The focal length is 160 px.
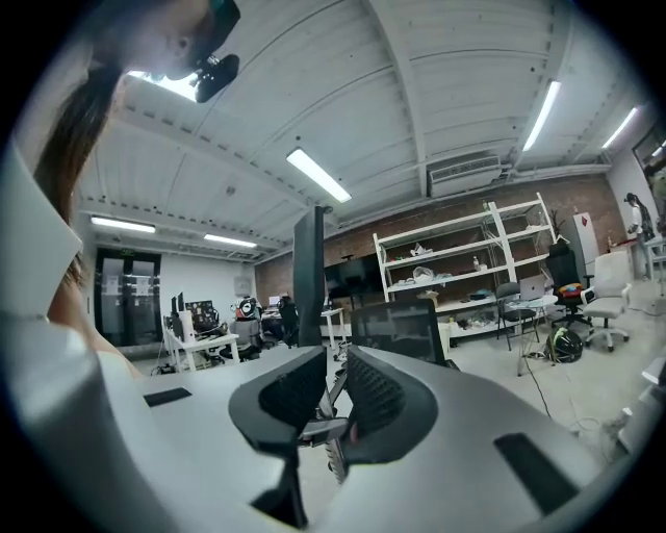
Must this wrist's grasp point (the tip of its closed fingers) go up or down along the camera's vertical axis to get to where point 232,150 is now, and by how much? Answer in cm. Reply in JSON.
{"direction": "up", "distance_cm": 164.4}

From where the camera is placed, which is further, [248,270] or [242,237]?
[248,270]

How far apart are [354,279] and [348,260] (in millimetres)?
424

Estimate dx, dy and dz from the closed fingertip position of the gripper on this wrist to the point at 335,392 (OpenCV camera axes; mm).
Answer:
(4, 508, 511)

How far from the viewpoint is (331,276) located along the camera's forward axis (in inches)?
137.74

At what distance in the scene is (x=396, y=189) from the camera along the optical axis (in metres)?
3.04

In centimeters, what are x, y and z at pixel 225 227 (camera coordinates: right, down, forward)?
(-278.2, -108.8, 340.8)

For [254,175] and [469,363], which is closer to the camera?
[469,363]

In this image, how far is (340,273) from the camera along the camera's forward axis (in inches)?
133.39

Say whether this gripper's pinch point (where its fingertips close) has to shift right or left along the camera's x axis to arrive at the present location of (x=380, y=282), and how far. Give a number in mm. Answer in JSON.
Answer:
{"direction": "right", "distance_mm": 853}

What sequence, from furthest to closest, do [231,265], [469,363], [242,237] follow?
[231,265]
[242,237]
[469,363]

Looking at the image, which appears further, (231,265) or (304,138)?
(231,265)

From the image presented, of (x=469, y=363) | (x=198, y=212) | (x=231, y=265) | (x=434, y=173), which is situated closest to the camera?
(x=469, y=363)

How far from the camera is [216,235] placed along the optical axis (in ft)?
9.84

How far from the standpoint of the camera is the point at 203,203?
236.8 cm

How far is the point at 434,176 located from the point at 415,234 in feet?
3.66

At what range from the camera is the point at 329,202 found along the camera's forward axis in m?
3.24

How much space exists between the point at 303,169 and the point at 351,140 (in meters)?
0.81

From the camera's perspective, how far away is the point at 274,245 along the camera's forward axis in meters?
4.70

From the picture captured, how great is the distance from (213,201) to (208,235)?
2.777 ft

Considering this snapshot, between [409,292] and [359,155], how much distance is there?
8.598 ft

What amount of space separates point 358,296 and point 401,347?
8.458 ft

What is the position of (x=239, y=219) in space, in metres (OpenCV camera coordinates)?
(-2.221, -1.192, 3.212)

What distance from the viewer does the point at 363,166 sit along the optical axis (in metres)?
2.31

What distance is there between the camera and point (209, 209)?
2594mm

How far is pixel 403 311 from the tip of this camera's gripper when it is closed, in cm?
87.5

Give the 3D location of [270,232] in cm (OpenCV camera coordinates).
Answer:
(-185.9, -107.1, 417.2)
